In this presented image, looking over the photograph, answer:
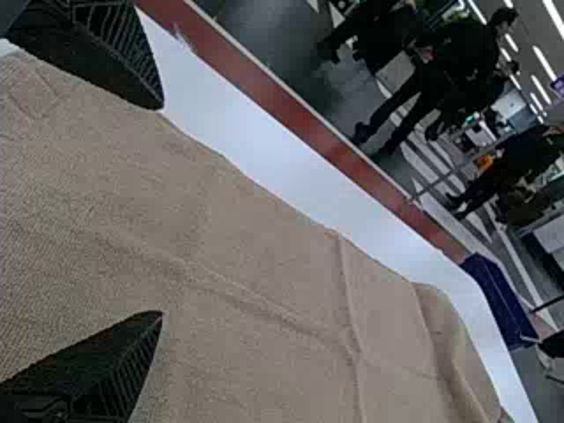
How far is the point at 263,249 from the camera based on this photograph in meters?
0.399

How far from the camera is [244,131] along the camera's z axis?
514mm

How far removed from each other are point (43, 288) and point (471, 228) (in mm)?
5385

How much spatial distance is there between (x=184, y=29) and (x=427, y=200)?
299.6cm

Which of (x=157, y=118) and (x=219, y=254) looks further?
(x=157, y=118)

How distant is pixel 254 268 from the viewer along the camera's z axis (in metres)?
0.375

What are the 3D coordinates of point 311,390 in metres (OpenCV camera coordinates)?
(0.026, 0.157, 0.333)

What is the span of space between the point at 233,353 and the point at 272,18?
427.6 centimetres

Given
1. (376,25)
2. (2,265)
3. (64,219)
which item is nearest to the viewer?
(2,265)

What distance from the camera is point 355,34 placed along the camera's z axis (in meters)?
4.637

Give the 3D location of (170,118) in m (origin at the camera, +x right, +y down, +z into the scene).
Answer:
(-0.118, -0.098, 0.417)

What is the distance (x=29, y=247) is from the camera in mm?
247

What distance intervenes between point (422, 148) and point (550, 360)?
10.409ft

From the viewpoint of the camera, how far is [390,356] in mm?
446

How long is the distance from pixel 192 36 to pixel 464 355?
2.511 meters

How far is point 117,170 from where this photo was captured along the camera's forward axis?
329 mm

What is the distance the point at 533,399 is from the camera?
3.014 m

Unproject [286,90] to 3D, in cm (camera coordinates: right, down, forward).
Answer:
(4.1, -97.1, 307.1)

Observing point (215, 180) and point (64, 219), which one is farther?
point (215, 180)

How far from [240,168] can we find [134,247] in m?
0.188

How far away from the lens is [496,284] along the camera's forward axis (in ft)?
6.799

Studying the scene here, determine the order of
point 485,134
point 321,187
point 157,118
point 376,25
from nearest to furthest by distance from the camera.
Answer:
point 157,118 → point 321,187 → point 376,25 → point 485,134

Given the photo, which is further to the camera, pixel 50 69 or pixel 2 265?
pixel 50 69
